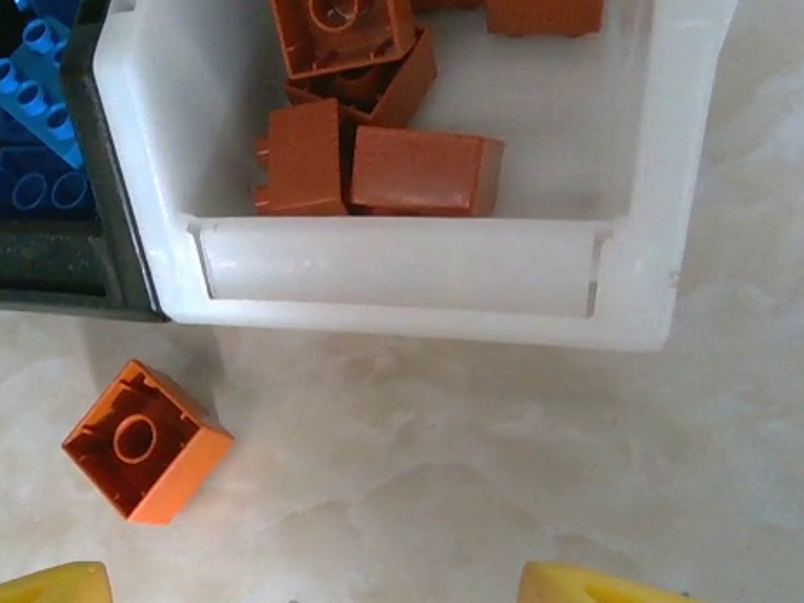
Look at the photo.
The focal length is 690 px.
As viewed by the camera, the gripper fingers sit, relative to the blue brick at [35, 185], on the right.
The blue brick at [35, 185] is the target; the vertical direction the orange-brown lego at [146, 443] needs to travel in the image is up.
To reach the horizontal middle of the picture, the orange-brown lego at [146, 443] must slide right.
